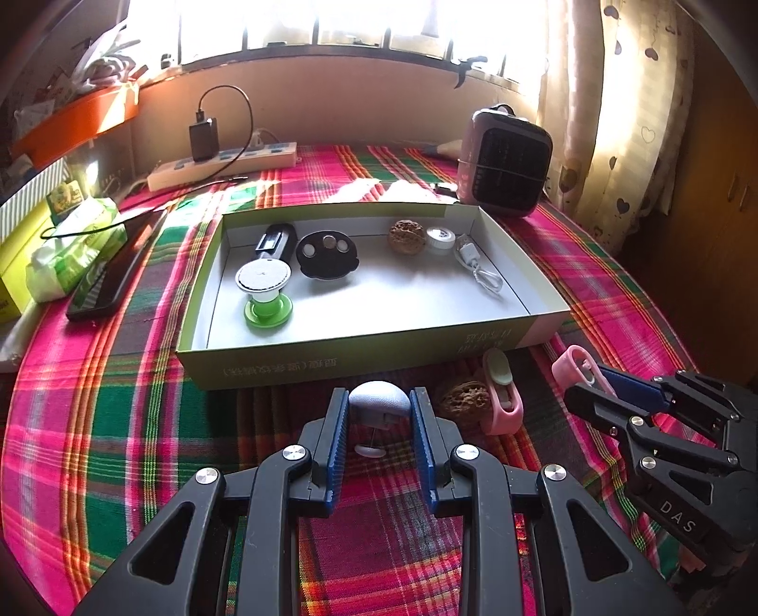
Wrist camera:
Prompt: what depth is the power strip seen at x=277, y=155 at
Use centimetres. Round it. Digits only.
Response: 37

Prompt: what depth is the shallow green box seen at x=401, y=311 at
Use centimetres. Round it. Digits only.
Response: 20

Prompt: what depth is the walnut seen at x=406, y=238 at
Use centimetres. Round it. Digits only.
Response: 23

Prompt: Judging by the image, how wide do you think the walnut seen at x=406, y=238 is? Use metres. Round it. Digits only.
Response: 0.03

